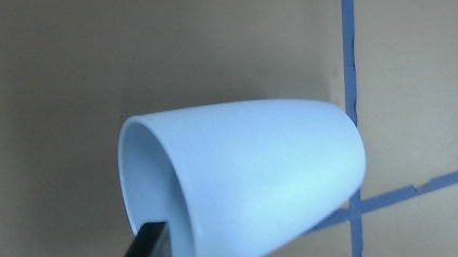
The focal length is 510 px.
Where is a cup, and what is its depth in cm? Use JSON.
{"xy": [244, 176], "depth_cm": 21.3}
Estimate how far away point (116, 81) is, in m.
0.249
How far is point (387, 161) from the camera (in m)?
0.349
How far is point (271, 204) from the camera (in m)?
0.220
